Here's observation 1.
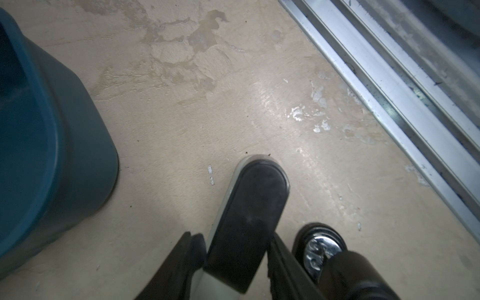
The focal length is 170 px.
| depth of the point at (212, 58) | 16 cm |
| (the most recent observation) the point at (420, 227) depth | 13 cm |
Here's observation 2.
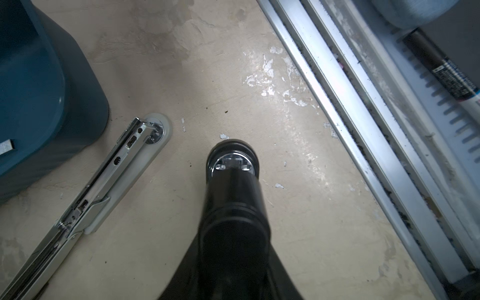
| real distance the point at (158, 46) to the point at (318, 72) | 19 cm |
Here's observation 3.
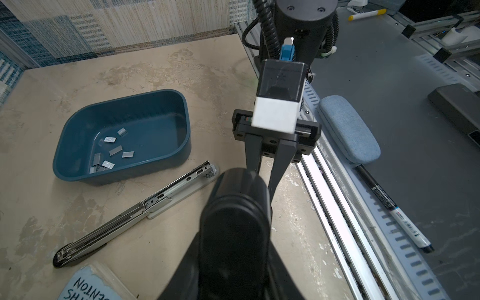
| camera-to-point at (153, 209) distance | 30 cm |
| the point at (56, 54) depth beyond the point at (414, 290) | 34 cm |
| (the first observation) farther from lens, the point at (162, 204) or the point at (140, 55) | The point at (140, 55) |
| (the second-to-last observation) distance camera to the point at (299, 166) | 19 cm |
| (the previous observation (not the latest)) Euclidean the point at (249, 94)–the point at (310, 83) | 7 cm |
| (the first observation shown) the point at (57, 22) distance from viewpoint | 19 cm |
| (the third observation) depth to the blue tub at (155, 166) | 32 cm |
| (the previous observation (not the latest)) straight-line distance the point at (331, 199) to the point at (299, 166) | 5 cm |
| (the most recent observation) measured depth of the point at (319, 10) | 16 cm |
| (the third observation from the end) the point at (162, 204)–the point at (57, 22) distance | 22 cm |
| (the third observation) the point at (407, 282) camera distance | 25 cm |
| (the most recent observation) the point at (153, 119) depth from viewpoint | 41 cm |
